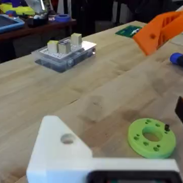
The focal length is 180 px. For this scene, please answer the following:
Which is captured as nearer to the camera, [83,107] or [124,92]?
[83,107]

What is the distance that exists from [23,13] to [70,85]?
3.514 ft

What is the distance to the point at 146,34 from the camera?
0.901 feet

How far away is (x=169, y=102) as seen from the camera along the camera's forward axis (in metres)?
0.458

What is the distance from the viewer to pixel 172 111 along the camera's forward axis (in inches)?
16.92

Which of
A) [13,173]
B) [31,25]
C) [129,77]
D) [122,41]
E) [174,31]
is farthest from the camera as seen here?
[31,25]

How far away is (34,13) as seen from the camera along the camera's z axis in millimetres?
1349

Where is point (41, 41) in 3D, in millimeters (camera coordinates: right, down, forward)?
(-721, -720, 2673)

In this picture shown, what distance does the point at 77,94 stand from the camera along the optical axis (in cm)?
47.5

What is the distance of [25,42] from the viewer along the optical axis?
2.631m

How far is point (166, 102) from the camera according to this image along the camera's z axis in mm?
458

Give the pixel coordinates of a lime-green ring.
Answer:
(151, 137)

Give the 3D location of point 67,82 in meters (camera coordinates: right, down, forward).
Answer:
(-0.068, -0.026, 0.521)

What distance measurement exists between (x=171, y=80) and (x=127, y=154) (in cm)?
30.5

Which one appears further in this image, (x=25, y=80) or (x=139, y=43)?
(x=25, y=80)

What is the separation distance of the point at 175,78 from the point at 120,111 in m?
0.237

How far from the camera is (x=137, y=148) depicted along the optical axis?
327 millimetres

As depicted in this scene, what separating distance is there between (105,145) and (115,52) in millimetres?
432
